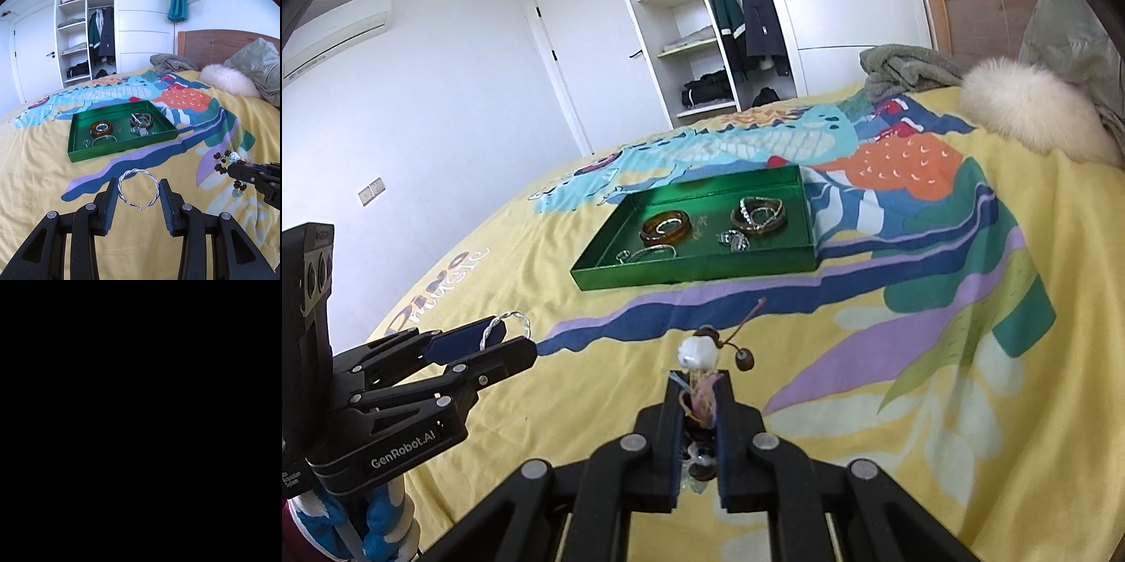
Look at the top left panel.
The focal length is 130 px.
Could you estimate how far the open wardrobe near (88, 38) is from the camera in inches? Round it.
The open wardrobe near (88, 38) has a depth from the camera of 45 in.

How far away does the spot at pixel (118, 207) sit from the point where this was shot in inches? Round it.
The camera's distance to the spot at pixel (118, 207) comes out to 9 in.

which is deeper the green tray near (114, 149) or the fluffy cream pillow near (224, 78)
Of the green tray near (114, 149) and the fluffy cream pillow near (224, 78), the more distant from the viewpoint is the fluffy cream pillow.

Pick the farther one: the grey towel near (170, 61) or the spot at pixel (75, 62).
In this photo, of the grey towel near (170, 61) and the spot at pixel (75, 62), the more distant one is the spot at pixel (75, 62).

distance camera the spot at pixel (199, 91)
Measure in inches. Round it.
The depth at the spot at pixel (199, 91) is 20 in.

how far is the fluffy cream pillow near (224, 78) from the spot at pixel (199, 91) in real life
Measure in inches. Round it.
Going straight from the spot at pixel (199, 91) to the fluffy cream pillow near (224, 78) covers 5 in.

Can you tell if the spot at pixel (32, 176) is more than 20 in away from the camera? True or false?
false

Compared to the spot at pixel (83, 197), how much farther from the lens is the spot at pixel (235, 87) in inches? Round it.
Along the optical axis, the spot at pixel (235, 87) is offset behind the spot at pixel (83, 197) by 7 in.

